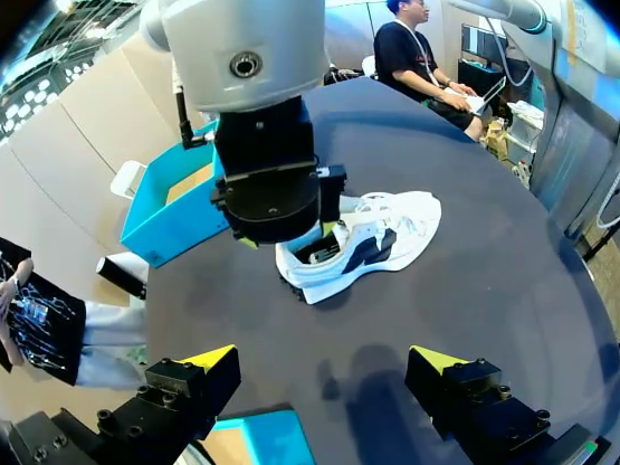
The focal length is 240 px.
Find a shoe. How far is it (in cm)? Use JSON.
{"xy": [383, 231], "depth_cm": 32.7}
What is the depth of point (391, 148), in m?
0.536
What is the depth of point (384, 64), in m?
0.946
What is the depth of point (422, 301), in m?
0.343
